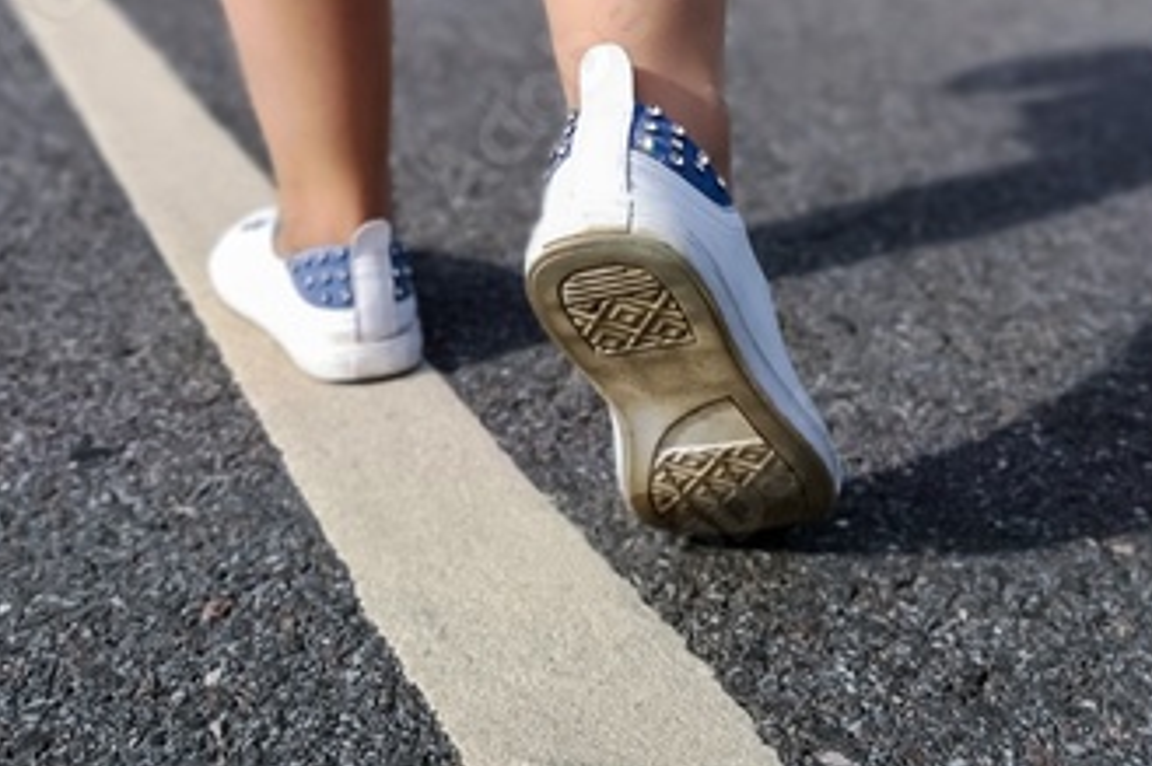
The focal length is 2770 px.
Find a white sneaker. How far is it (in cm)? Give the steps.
Pixel: (674, 323)
Opposite edges: (583, 61), (758, 529)
Size in the image = √((758 − 583)² + (529 − 61)²) = 500 px
Real size ≈ 19.2 cm
Depth = focal length × real size ÷ size in the image = 2770 × 19.2 ÷ 500 = 106.4 cm
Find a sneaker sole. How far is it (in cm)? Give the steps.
Pixel: (677, 389)
Opposite edges: (565, 239), (779, 526)
Size in the image = √((779 − 565)² + (526 − 239)²) = 358 px
Real size ≈ 13.9 cm
Depth = focal length × real size ÷ size in the image = 2770 × 13.9 ÷ 358 = 107.6 cm
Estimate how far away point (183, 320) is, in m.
1.420
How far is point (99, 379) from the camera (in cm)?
133.0
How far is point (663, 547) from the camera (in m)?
1.157
